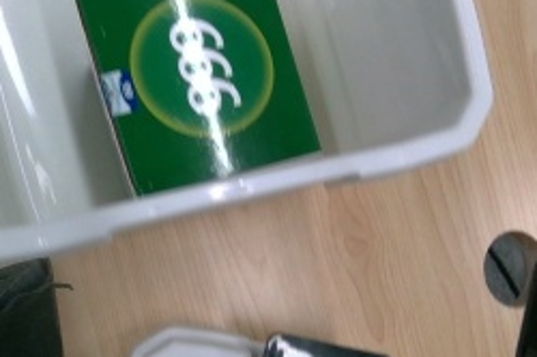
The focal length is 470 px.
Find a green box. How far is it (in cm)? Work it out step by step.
Position in the image: (192, 54)
Edge pixels: (107, 97), (288, 44)
Size in the image = √((288 − 107)² + (97 − 44)²) = 189 px
Real size ≈ 7.0 cm
Depth = focal length × real size / size in the image = 470 × 7.0 / 189 = 17.4 cm
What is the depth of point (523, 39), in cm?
30.8
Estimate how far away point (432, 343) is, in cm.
28.1
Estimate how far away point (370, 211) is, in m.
0.276
